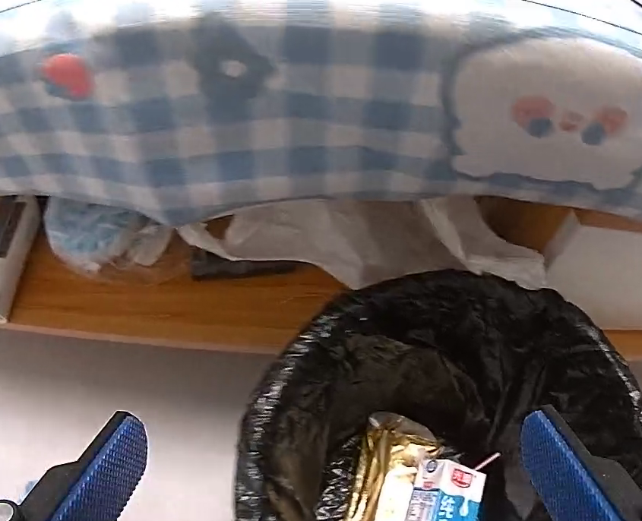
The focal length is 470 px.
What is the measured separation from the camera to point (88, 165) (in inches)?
7.52

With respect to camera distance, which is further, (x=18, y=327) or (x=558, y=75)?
(x=18, y=327)

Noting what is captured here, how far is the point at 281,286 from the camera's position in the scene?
0.413 meters

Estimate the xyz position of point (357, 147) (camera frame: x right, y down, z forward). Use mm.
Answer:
(15, -46, 186)

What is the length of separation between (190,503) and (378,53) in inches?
19.06

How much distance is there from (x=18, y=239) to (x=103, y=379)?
212 millimetres

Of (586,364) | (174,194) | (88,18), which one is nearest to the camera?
(88,18)

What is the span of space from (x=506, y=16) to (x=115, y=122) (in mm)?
149

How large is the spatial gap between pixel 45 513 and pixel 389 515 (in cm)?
41.2

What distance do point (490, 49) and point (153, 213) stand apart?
16.2cm

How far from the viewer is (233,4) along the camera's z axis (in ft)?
0.441

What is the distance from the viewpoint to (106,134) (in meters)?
0.172

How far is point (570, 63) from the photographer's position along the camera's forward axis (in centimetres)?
13.9

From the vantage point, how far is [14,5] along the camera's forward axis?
5.54 inches

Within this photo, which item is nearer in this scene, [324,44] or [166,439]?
[324,44]

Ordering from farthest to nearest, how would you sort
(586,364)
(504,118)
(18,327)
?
(18,327), (586,364), (504,118)

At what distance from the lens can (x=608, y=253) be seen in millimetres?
289

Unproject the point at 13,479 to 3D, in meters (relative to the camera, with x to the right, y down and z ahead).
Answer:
(-0.388, 0.265, 0.443)

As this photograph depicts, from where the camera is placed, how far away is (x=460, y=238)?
0.292 meters

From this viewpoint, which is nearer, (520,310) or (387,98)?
(387,98)

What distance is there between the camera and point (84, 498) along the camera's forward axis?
7.5 centimetres

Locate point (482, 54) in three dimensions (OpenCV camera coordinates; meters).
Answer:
(0.054, -0.071, 0.141)

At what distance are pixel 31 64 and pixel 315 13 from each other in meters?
0.108
